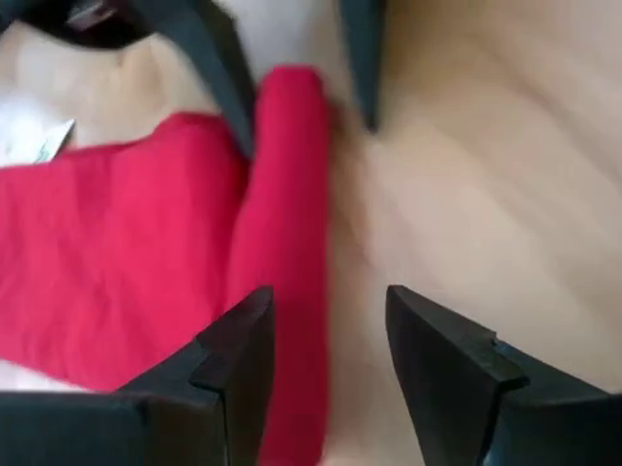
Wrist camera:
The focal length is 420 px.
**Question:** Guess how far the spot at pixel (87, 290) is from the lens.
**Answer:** 20.6 cm

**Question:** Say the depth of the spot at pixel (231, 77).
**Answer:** 16.2 cm

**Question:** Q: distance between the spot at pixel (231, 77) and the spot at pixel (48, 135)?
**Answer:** 21.8 cm

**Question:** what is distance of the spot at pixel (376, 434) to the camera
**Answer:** 12.3 cm

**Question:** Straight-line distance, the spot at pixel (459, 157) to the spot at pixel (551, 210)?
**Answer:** 3.3 cm

